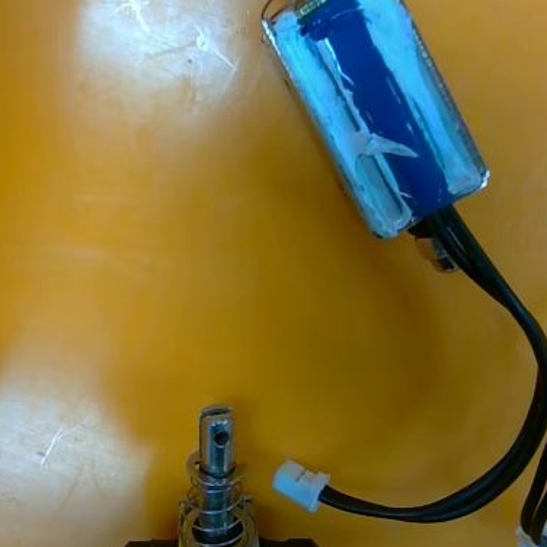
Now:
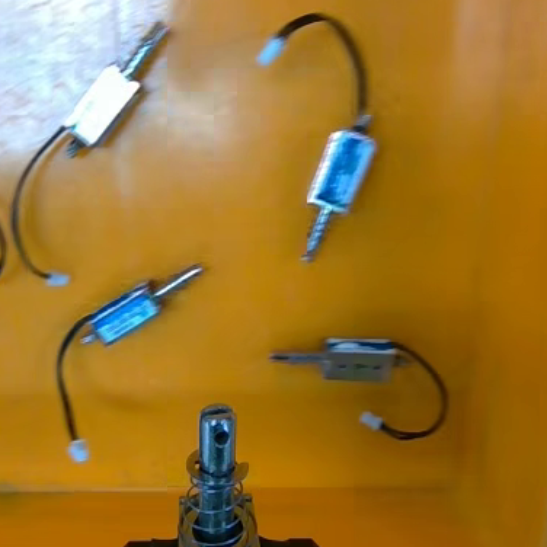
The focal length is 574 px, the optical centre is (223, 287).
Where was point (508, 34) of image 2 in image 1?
out of view
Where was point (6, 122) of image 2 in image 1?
out of view
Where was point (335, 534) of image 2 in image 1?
out of view
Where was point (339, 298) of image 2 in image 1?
out of view
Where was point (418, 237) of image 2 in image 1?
out of view
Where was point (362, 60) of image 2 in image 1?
out of view
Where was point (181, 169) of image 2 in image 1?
out of view
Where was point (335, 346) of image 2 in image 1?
out of view
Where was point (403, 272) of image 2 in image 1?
out of view
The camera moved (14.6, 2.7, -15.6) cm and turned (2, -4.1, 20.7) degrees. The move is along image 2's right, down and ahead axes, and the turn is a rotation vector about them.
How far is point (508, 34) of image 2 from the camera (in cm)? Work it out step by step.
Match in image 1: out of view, so can't triangulate
Estimated depth ≈ 21.5 cm
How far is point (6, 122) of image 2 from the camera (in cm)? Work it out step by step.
Match in image 1: out of view, so can't triangulate
Estimated depth ≈ 23.2 cm
